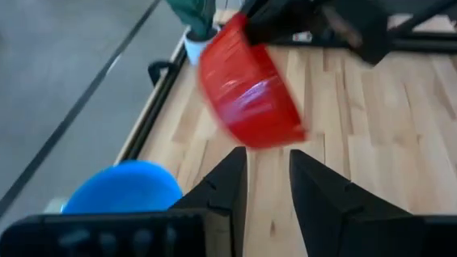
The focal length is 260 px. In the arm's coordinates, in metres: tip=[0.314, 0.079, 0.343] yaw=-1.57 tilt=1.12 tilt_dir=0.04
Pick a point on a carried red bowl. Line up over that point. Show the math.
Carried red bowl: at (249, 94)
Going straight down, the gripper lands: below the picture
Gap right in the picture: about -0.011 m
Gap up in the picture: about 0.064 m
Picture right, in the arm's axes = (cos(yaw), sin(yaw)) = (cos(-1.57), sin(-1.57)) = (0.001, -1.000)
Picture up, in the arm's axes = (-sin(yaw), cos(yaw)) = (1.000, 0.001)
Move = gap right * picture right + gap up * picture up = -0.011 * (0.001, -1.000) + 0.064 * (1.000, 0.001) = (0.064, 0.011) m
Goal = tip + move = (0.314, 0.079) + (0.064, 0.011) = (0.378, 0.090) m
Length of the move = sqrt(0.064^2 + 0.011^2) = 0.065 m
Lined up already (within 0.02 m)? 0.065 >= 0.02, so no
